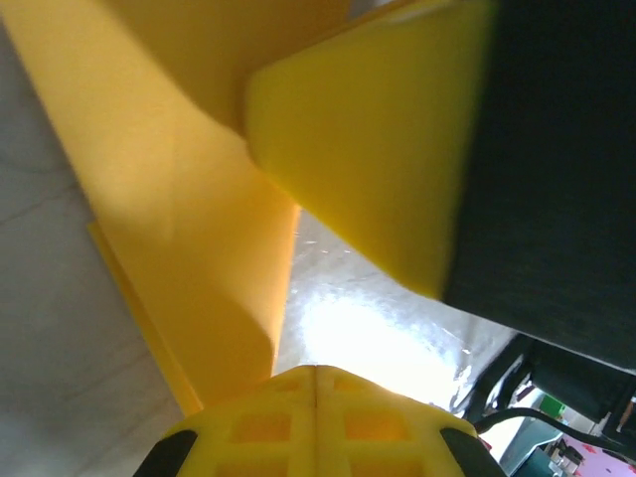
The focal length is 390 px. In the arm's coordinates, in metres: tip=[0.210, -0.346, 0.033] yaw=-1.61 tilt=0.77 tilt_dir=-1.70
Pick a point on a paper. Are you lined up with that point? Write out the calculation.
Paper: at (180, 199)
Where the gripper would land, going straight down: (280, 358)
Error right in the picture ≈ -0.019 m
Error up in the picture ≈ 0.050 m
Picture right, in the arm's axes = (cos(yaw), sin(yaw)) = (cos(-1.61), sin(-1.61)) = (-0.039, -0.999)
Picture up, in the arm's axes = (-sin(yaw), cos(yaw)) = (0.999, -0.039)
Move = error right * picture right + error up * picture up = -0.019 * (-0.039, -0.999) + 0.050 * (0.999, -0.039) = (0.051, 0.017) m
New position = tip + move = (0.210, -0.346) + (0.051, 0.017) = (0.261, -0.329) m
Length of the move = sqrt(0.051^2 + 0.017^2) = 0.054 m
Lined up (within 0.02 m)? 0.054 >= 0.02, so no
